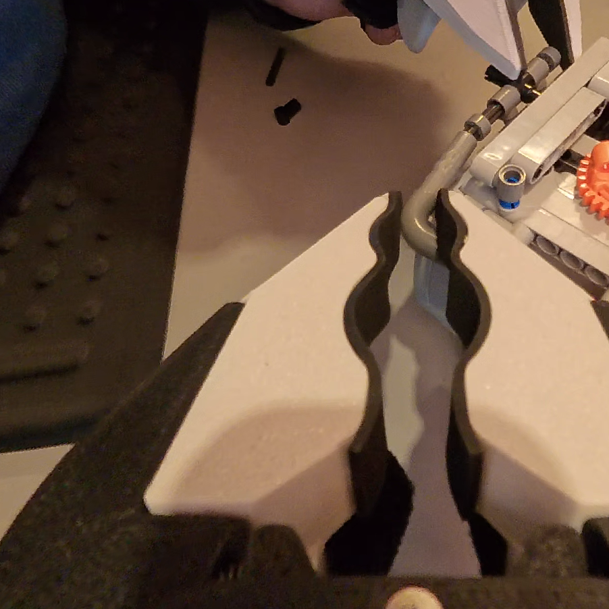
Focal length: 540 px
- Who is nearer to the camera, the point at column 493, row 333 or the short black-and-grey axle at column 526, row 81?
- The point at column 493, row 333 is nearer the lens.
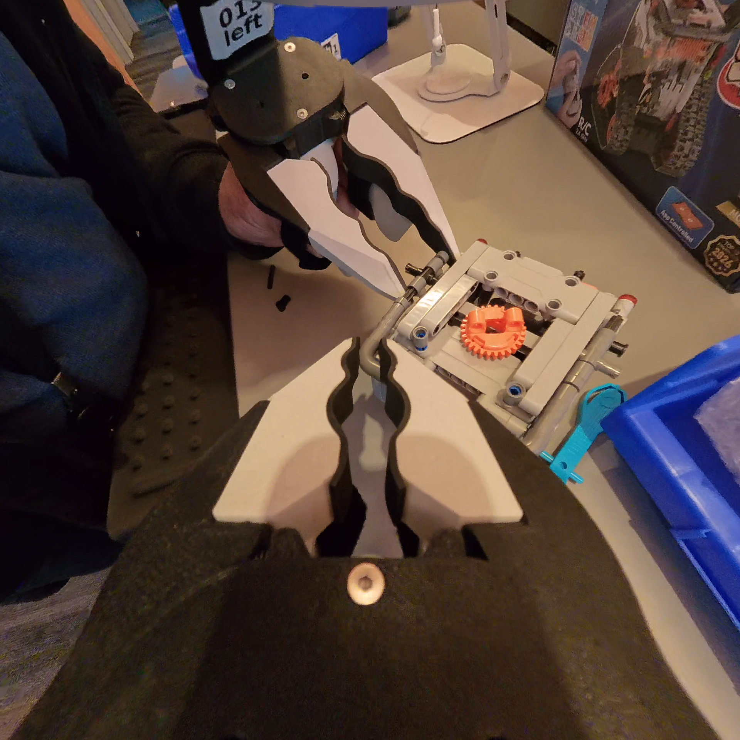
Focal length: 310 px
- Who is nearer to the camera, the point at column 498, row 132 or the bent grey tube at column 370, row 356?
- The bent grey tube at column 370, row 356 is nearer the lens.
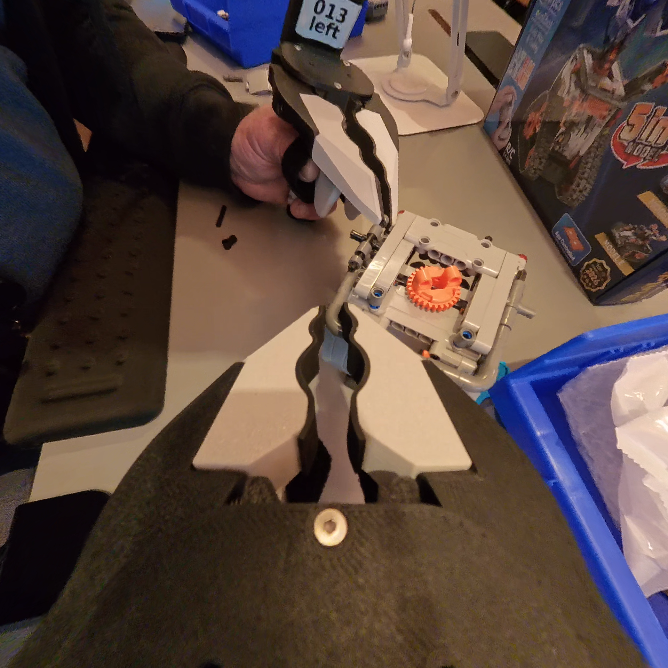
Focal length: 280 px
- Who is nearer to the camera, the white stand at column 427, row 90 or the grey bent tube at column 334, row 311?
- The grey bent tube is nearer the lens.
